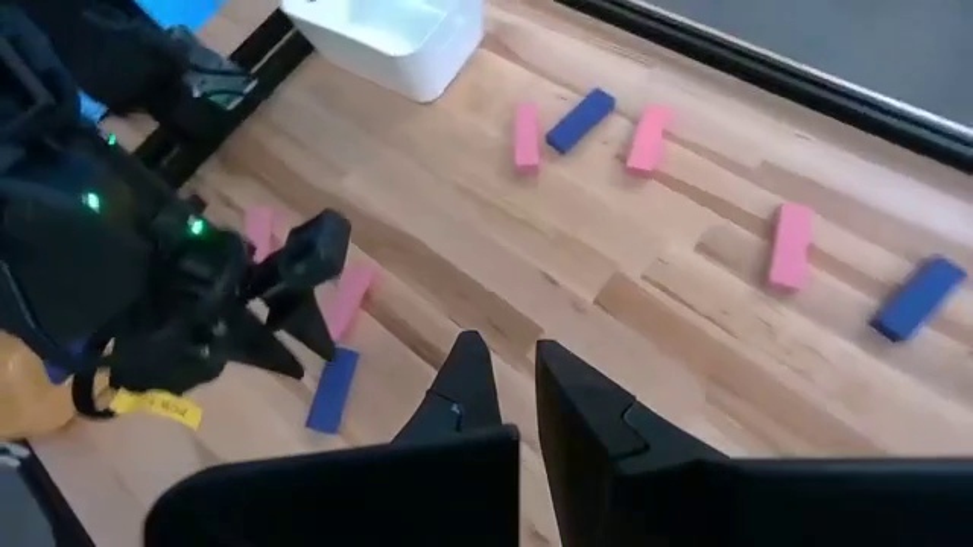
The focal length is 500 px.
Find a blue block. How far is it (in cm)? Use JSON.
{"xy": [596, 105], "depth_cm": 49.4}
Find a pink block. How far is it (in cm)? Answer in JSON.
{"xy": [795, 215], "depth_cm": 41.9}
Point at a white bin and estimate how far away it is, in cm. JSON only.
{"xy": [411, 61], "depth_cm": 48.8}
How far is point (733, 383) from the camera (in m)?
0.395
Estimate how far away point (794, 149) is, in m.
0.453
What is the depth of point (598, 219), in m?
0.465
